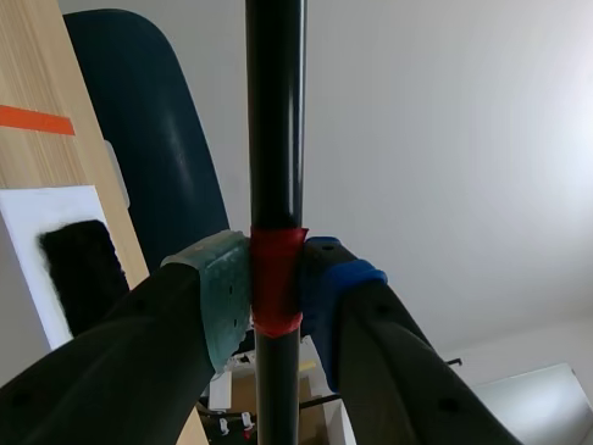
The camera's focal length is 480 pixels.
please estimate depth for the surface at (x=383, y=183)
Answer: 1.62 m
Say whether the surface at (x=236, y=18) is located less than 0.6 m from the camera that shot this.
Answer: no
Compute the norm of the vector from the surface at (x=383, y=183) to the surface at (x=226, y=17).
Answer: 0.73 m
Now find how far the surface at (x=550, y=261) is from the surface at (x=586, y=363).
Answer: 0.72 m
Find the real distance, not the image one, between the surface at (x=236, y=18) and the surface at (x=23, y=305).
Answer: 1.06 m
